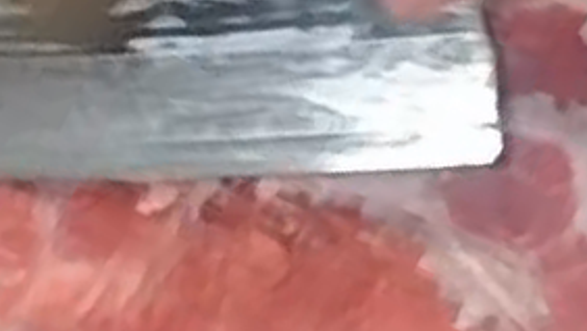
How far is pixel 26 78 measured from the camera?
0.477 meters

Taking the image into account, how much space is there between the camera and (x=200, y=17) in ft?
1.531

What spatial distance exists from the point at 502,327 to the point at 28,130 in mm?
159

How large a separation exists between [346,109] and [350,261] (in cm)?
5.4

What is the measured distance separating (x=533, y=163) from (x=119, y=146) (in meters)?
0.130

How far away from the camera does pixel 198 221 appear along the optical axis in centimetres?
48.0

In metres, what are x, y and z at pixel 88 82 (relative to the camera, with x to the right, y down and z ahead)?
(-0.063, -0.026, 0.473)

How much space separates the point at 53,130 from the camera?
0.474 metres

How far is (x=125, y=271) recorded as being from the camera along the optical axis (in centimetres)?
47.4

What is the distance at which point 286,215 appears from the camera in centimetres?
48.4

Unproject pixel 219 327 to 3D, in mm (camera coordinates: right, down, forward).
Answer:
(-23, 50, 476)

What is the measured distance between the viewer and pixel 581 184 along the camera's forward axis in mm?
480

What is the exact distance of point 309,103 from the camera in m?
0.461

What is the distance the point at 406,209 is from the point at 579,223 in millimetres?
55

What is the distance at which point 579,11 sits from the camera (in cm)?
49.4

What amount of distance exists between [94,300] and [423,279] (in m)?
0.103

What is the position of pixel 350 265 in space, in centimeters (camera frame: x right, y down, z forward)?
(1.8, 3.2, 48.4)

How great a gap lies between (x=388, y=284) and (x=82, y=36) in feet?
0.403
